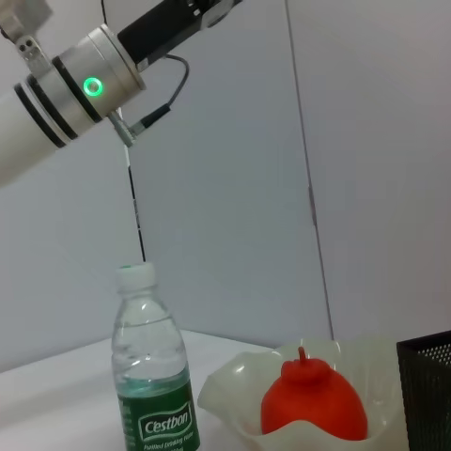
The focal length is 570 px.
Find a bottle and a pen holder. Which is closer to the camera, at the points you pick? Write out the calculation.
Bottle: pixel (151, 376), depth ~ 42.8 cm
Pen holder: pixel (440, 385), depth ~ 33.1 cm
Compare the depths: 33.1 < 42.8
Closer to the camera: pen holder
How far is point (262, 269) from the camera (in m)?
0.768
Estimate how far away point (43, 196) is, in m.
0.920
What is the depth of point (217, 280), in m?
0.855
